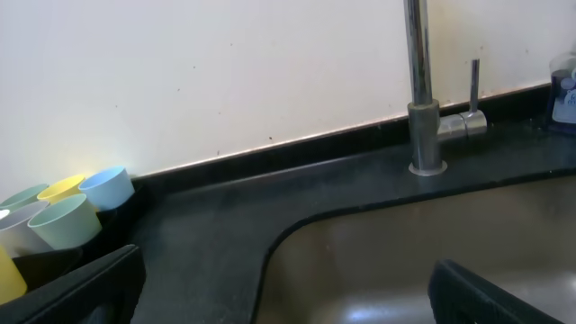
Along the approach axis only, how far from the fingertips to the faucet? approx. 28.8cm
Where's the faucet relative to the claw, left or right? right
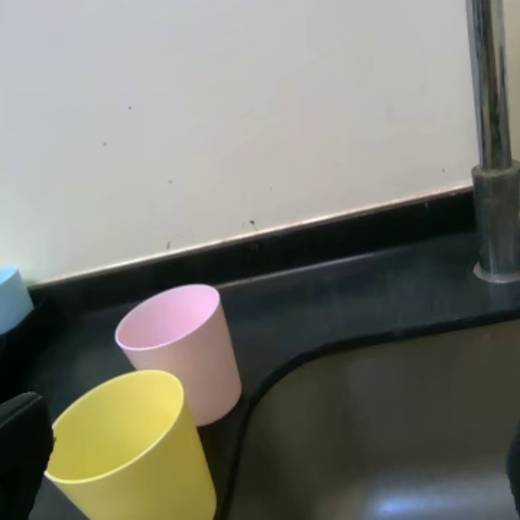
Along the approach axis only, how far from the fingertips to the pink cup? approx. 17.3cm
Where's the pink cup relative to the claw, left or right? left
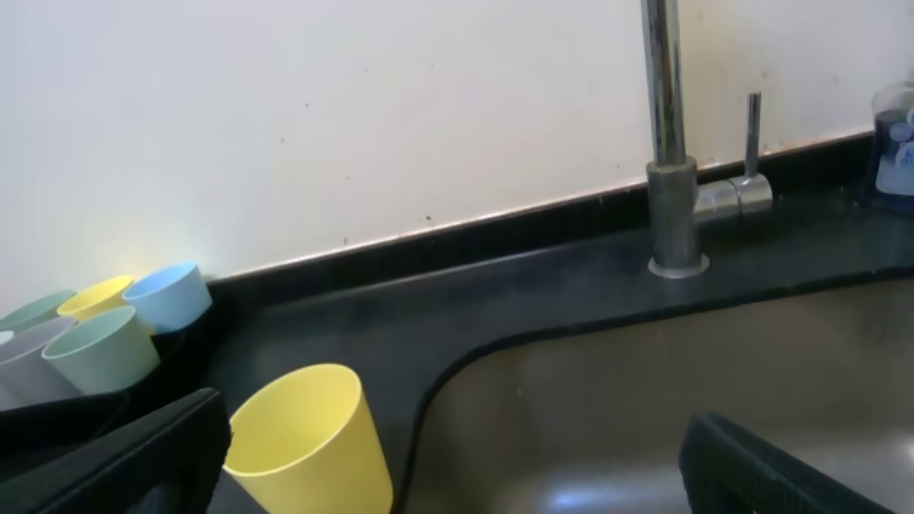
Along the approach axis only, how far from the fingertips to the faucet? approx. 28.8cm
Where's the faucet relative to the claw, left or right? right
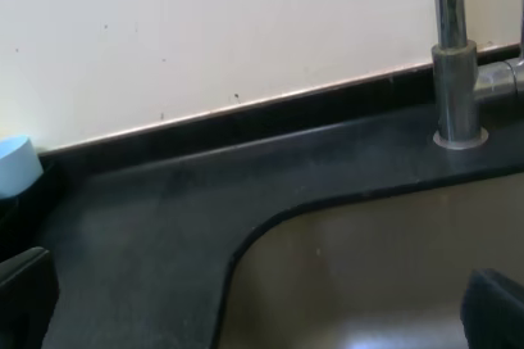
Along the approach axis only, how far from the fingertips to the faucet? approx. 28.8cm
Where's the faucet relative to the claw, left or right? right
